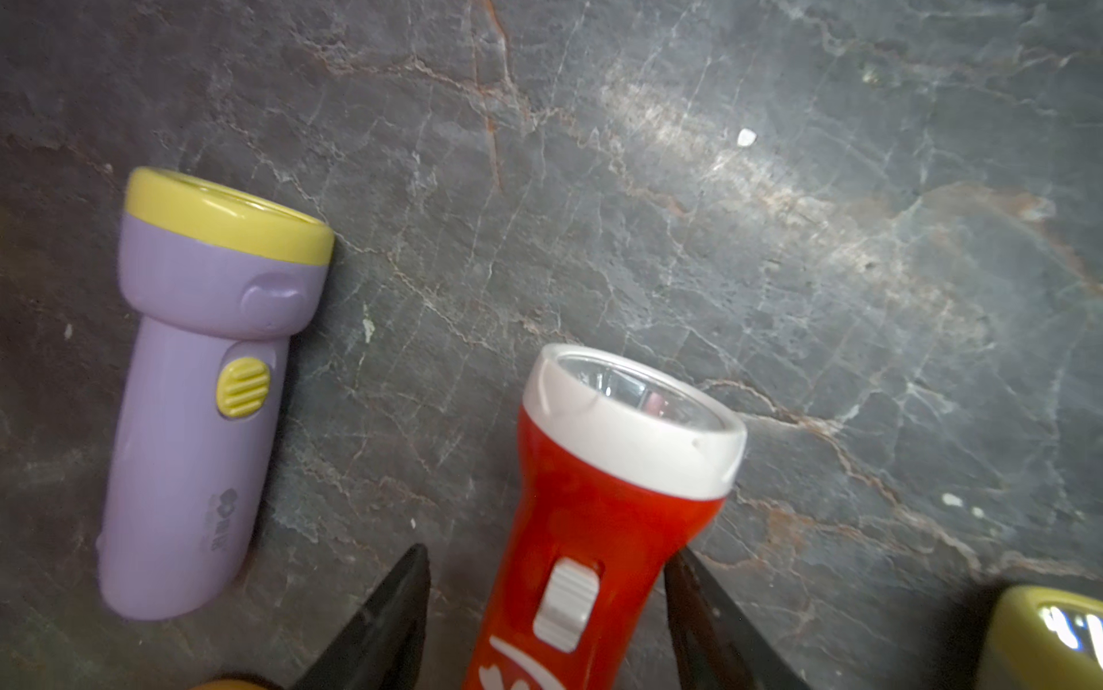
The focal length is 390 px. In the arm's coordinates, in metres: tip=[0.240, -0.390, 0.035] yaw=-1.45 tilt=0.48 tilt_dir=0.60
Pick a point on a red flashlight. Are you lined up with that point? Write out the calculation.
Red flashlight: pixel (629, 444)
Spot straight below the gripper: (548, 561)
Offset right in the picture ≈ 0.020 m
Offset up in the picture ≈ 0.035 m
Picture right, in the arm's axes = (cos(yaw), sin(yaw)) = (cos(-1.45), sin(-1.45)) = (0.121, -0.993)
Picture up, in the arm's axes = (-sin(yaw), cos(yaw)) = (0.993, 0.121)
Move = offset right × picture right + offset up × picture up = 0.020 × (0.121, -0.993) + 0.035 × (0.993, 0.121) = (0.037, -0.016) m
Target = tip + move = (0.240, -0.390) + (0.037, -0.016) = (0.277, -0.406) m
Distance to move = √(0.037² + (-0.016)²) = 0.040 m
Lined up (within 0.02 m)? 0.040 ≥ 0.02, so no
